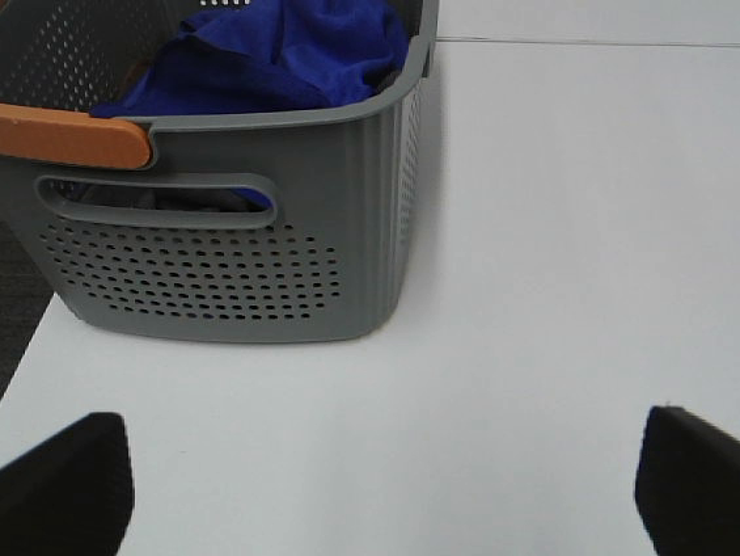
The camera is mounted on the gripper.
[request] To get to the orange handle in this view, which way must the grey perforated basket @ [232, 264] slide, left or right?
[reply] left
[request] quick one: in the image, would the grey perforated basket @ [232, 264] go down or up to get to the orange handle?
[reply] up
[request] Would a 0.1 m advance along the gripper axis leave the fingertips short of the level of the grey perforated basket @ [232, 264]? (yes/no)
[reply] yes
